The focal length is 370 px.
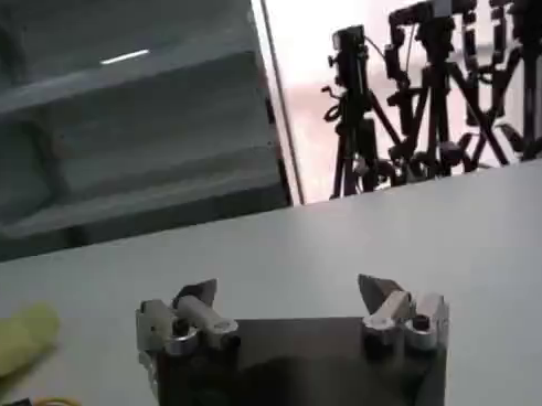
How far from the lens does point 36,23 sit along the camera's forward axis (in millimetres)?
1338

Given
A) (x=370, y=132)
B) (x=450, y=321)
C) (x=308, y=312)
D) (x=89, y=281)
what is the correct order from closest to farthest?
1. (x=450, y=321)
2. (x=308, y=312)
3. (x=89, y=281)
4. (x=370, y=132)

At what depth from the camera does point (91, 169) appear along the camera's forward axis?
57.42 inches

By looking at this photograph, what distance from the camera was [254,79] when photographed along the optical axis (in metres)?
1.306

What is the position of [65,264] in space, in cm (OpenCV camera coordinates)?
(-31.3, 9.3, 56.1)

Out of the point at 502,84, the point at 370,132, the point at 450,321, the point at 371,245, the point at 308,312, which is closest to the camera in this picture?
the point at 450,321

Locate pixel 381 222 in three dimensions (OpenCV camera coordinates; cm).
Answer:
(13.8, 2.4, 45.3)

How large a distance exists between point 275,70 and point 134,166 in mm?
653

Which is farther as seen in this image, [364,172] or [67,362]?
[364,172]

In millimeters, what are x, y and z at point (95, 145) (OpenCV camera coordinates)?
(-676, -223, 1427)

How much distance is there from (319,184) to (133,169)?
736mm

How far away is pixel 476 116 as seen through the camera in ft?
3.802

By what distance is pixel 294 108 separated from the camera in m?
1.372

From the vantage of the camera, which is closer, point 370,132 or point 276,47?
point 370,132

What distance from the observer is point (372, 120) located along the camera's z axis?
100.8 cm

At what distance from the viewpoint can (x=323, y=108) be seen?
4.523ft

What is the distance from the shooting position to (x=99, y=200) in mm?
1217

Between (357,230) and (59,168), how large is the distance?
4.578 ft

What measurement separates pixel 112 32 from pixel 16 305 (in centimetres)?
116.2

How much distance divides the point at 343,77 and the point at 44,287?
931 mm

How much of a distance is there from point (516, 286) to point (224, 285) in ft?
0.892

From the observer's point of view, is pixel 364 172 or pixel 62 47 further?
pixel 62 47

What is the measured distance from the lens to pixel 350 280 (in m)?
0.350
